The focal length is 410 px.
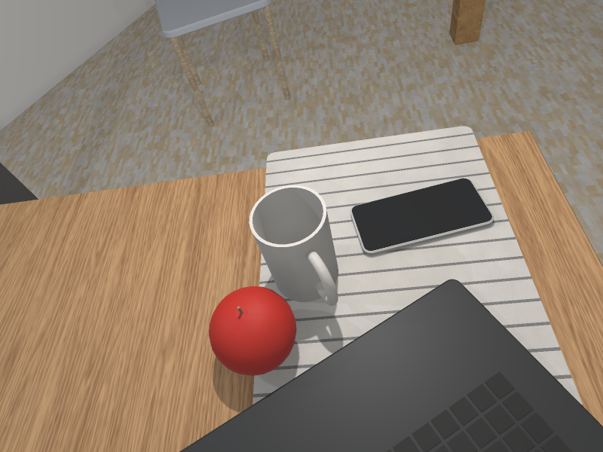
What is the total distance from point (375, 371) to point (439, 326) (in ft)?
0.240

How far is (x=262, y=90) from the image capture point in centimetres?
200.9

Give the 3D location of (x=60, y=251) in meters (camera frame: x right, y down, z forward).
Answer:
(-0.318, 0.033, 0.541)

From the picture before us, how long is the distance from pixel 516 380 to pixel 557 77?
1.774 meters

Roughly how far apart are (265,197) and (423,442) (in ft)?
0.814

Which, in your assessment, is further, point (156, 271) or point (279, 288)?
point (156, 271)

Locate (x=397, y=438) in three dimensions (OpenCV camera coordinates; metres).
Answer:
(0.078, 0.173, 0.332)

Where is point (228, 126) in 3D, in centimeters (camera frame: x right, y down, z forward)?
(-33.8, -45.9, 188.4)

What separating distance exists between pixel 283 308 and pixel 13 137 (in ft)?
7.797

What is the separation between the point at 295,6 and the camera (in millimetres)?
2476

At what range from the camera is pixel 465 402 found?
33.9 cm

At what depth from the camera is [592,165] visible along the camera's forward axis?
55.16 inches

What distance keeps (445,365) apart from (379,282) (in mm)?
106

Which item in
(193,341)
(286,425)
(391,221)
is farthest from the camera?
(391,221)

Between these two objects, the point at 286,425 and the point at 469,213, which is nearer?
the point at 286,425

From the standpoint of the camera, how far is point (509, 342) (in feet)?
1.188

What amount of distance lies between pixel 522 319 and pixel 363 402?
0.556 feet

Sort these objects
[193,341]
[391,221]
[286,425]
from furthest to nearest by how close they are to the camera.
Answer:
[391,221] > [193,341] > [286,425]

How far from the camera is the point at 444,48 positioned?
1.954 meters

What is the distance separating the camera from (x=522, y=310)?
389mm

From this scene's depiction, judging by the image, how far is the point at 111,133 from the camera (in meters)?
2.009

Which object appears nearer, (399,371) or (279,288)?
(399,371)

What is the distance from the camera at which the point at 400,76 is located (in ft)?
6.177
